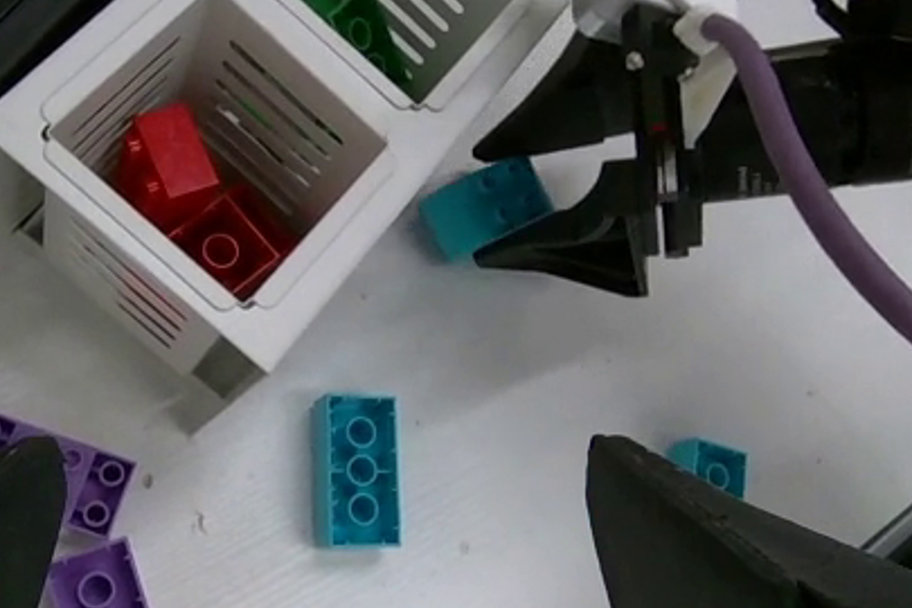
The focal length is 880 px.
So in this frame, is the gripper off to the right or the left of the white container seen at (298, 120)?
right
Would reaching the small teal brick seen at (354, 431) require the gripper fingertips to move farther than 370 mm in a straight line?
no
As seen in the frame, should the white container seen at (298, 120) be carried up or down to reach the small teal brick seen at (354, 431)?
down
